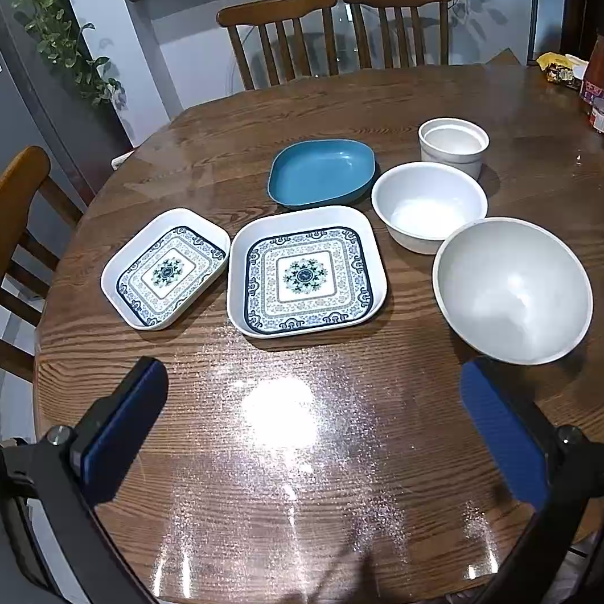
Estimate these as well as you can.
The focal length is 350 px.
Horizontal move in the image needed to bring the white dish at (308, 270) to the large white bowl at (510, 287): right.
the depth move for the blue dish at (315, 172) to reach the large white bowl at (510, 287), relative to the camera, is closer
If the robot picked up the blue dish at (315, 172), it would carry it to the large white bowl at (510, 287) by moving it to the right in the frame.
